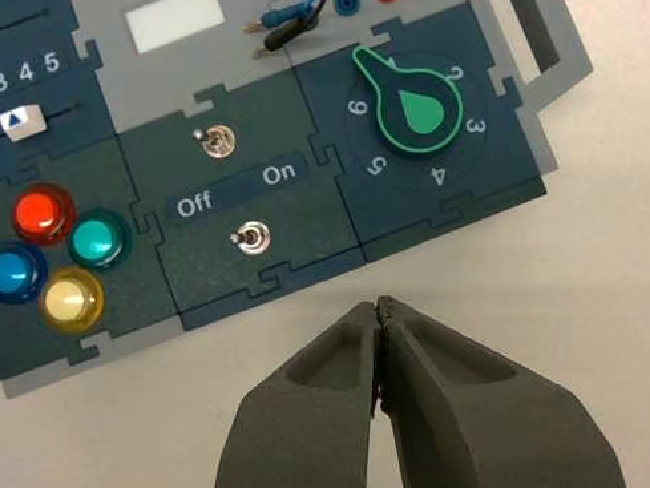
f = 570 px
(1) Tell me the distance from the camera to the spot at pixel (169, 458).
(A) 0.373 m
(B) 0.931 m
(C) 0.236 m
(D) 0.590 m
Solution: A
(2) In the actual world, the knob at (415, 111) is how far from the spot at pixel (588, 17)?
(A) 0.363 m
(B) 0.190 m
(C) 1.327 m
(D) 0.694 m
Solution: B
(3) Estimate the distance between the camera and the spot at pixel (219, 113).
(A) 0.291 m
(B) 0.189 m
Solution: A
